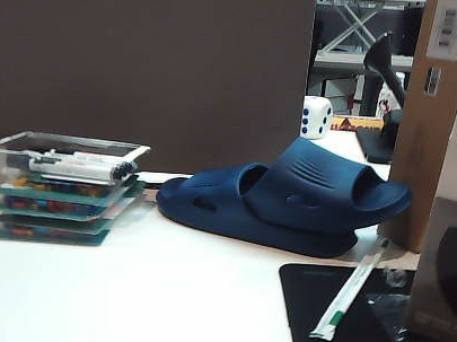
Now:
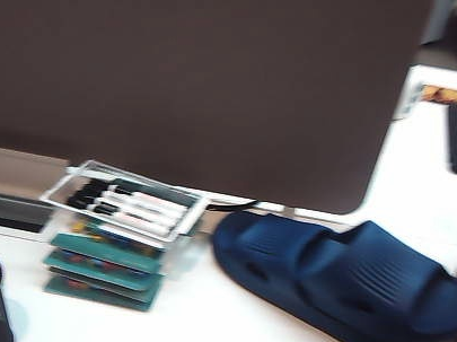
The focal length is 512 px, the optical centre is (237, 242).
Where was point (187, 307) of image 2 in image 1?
[139, 242]
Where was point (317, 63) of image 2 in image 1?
[233, 27]
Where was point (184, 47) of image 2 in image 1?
[114, 25]
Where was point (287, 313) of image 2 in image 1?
[238, 240]
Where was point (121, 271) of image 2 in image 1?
[67, 209]
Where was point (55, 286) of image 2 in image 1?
[0, 235]
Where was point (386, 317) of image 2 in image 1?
[331, 205]
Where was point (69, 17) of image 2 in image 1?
[5, 7]
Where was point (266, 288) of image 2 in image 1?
[215, 218]
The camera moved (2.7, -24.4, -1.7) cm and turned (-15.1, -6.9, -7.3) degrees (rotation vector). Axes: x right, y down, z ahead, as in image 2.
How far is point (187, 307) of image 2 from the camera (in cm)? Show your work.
In image 1: (139, 242)
Lens distortion: small
With the camera's turn undone = (139, 242) rotated by (15.1, 6.9, 7.3) degrees = (209, 96)
Disparity in y = 96 - 307 = -211 px
Pixels from centre = 96 - 242 = -146 px
Depth = (focal length × move down - pixels from centre × move ahead) / disparity = (512 × (-24.4) - (-146) × (-1.7)) / (-211) = (-12492.8 - 248.2) / (-211) = -12741 / (-211) = 60.4 cm
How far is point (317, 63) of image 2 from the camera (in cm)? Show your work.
In image 1: (233, 27)
Lens distortion: small
With the camera's turn undone = (233, 27) rotated by (15.1, 6.9, 7.3) degrees = (342, -154)
Disparity in y = -154 - 63 = -217 px
Pixels from centre = -154 - 242 = -396 px
Depth = (focal length × move down - pixels from centre × move ahead) / disparity = (512 × (-24.4) - (-396) × (-1.7)) / (-217) = (-12492.8 - 673.2) / (-217) = -13166 / (-217) = 60.7 cm
